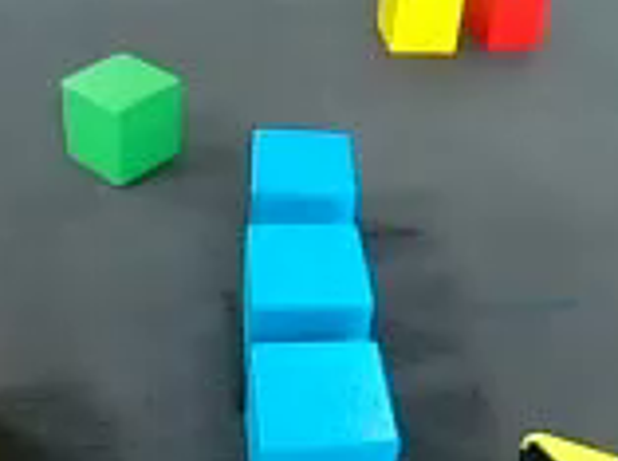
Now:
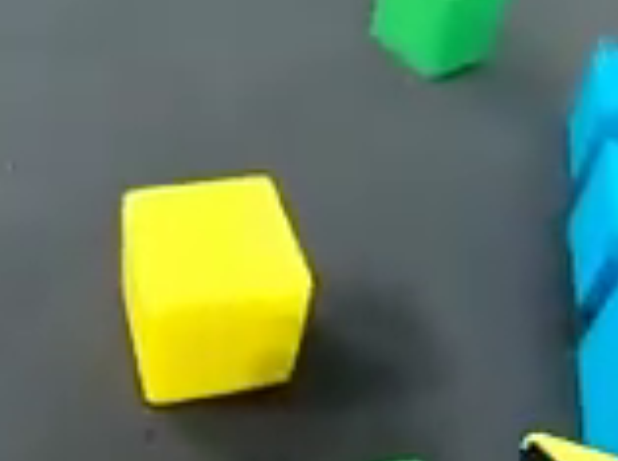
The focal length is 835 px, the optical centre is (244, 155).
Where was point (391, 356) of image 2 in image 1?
[75, 446]
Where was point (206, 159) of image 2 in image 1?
out of view
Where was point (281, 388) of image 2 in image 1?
out of view
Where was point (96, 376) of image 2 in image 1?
out of view
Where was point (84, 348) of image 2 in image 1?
out of view
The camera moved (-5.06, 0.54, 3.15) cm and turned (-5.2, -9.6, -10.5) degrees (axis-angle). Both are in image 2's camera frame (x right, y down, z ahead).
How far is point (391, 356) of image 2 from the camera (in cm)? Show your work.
Same point in image 1: (75, 446)
Lens distortion: too large to triangulate
Depth ≈ 17.2 cm
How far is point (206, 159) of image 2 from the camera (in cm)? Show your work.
Same point in image 1: out of view, so can't triangulate
Depth ≈ 21.5 cm
